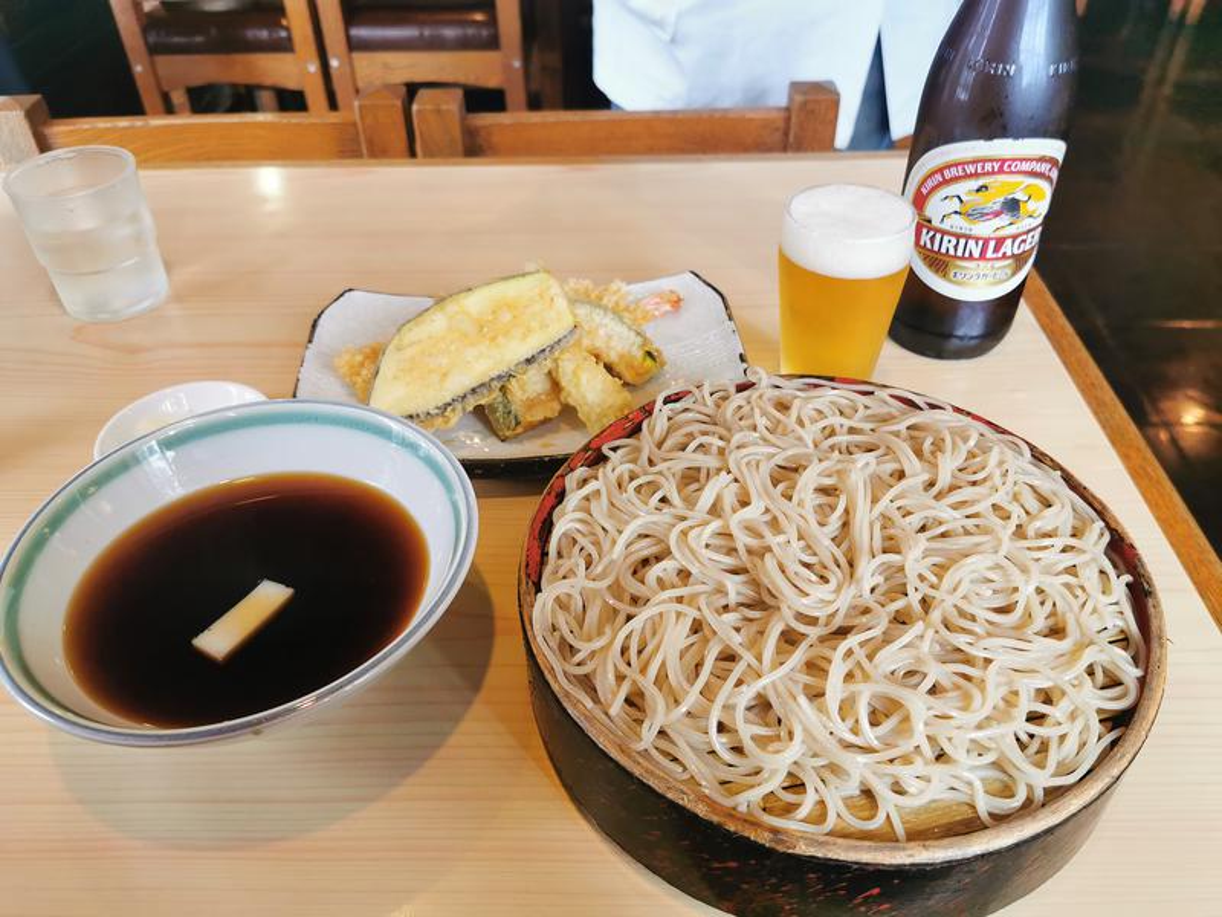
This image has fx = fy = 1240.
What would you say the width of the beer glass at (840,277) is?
0.056 metres
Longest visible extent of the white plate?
0.217 metres
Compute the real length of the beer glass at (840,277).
0.088 metres
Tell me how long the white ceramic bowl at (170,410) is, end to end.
0.078 metres
